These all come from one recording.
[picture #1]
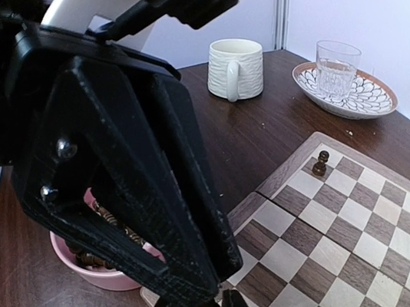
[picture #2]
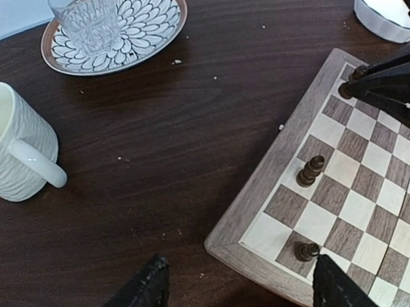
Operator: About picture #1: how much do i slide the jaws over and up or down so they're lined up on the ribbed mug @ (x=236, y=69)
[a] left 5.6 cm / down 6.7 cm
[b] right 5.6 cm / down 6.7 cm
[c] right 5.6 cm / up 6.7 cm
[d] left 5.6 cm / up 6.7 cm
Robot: [c]
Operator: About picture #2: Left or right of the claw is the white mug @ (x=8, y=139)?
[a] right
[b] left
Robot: [b]
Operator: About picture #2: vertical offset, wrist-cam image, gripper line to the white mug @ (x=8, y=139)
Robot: Up 0.5 cm.
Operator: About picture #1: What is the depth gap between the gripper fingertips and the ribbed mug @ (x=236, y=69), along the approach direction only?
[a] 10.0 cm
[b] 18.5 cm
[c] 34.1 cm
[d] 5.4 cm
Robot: [c]
